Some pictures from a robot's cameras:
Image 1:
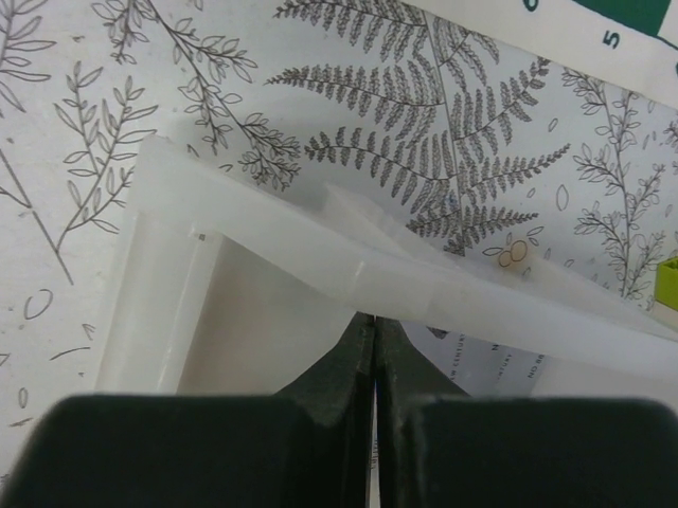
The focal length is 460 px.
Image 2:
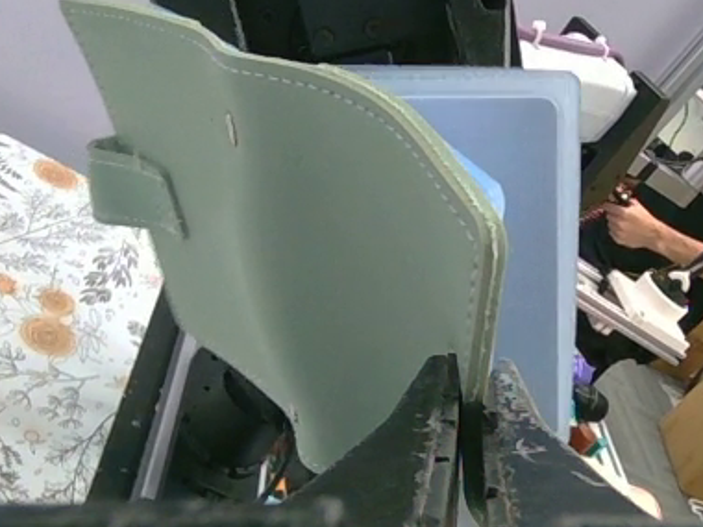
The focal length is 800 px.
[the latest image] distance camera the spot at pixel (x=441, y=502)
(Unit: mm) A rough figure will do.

83 millimetres

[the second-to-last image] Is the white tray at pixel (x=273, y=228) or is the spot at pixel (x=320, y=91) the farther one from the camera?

the spot at pixel (x=320, y=91)

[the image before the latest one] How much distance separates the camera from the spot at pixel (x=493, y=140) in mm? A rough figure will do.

156 millimetres

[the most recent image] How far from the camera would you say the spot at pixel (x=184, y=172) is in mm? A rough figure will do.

192 millimetres

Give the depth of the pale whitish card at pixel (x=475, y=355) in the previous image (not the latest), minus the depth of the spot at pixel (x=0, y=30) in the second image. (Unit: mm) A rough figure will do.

-590 millimetres

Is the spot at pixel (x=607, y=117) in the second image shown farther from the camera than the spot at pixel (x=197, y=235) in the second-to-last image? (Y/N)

Y

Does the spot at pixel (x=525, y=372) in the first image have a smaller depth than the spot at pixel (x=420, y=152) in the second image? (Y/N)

N

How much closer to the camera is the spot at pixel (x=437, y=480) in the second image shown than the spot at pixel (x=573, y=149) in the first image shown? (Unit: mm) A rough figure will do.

78 millimetres

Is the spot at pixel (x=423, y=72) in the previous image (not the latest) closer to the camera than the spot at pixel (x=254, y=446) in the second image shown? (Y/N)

Y

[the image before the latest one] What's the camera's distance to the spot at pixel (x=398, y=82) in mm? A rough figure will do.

142 millimetres

